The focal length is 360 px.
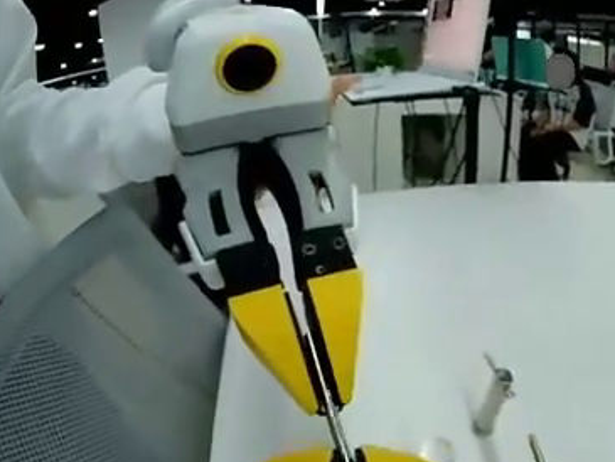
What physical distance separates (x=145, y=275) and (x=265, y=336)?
22.8cm

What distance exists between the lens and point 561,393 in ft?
0.709

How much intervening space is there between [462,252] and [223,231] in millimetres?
356

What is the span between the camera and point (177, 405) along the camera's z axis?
0.850 feet

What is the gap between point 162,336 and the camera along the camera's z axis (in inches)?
11.25

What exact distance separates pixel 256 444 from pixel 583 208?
0.620 m

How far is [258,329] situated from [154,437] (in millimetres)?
187

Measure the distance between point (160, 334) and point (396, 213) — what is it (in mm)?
377

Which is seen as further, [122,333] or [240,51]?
[122,333]

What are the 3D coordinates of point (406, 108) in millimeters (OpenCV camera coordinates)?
(565, -733, 1972)

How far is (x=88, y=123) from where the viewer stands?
0.249 m

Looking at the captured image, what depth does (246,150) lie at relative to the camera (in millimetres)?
175

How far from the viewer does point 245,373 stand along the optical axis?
29.5 cm

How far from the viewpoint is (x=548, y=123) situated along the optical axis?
6.251 feet

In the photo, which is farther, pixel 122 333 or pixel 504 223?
pixel 504 223

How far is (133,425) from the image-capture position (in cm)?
21.3

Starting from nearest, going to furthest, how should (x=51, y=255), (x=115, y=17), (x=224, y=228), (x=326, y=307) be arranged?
1. (x=326, y=307)
2. (x=224, y=228)
3. (x=51, y=255)
4. (x=115, y=17)

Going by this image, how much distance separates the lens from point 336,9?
473.8 cm

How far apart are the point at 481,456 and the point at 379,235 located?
1.063 feet

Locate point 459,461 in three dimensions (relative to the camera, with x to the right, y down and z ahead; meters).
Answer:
(0.104, 0.154, 0.191)

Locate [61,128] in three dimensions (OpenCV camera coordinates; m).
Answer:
(-0.213, -0.098, 0.251)

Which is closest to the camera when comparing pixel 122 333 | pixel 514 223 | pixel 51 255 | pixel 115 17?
pixel 51 255

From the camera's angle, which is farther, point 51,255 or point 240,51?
point 51,255
